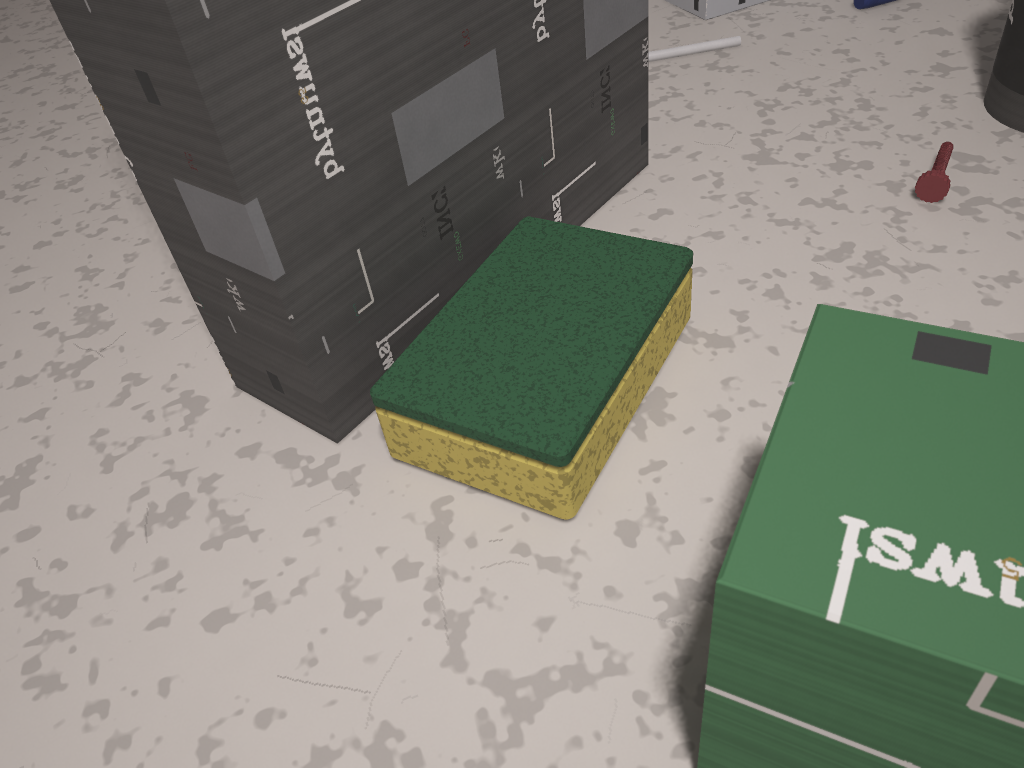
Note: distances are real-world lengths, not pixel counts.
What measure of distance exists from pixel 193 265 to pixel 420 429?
0.278 ft

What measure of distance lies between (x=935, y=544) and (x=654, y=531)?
0.344ft

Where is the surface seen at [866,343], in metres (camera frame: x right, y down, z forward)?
(0.068, -0.008, 0.157)

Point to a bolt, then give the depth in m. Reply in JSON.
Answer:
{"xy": [936, 179], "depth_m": 0.313}

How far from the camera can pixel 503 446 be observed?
0.717 ft

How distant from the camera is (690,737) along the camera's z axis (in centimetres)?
18.3

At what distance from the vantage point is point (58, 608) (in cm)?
22.8

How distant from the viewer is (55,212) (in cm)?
39.8

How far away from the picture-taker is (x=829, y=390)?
14.9 cm

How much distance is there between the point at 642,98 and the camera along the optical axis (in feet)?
1.114

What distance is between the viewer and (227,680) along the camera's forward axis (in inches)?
8.13

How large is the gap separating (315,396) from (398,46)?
0.103 meters

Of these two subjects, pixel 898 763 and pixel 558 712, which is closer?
pixel 898 763

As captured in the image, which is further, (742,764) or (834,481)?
(742,764)

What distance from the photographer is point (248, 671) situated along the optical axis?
208mm

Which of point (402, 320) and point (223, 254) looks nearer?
point (223, 254)

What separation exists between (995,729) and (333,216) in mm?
187

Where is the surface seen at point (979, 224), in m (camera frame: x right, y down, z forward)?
(0.175, -0.060, 0.307)
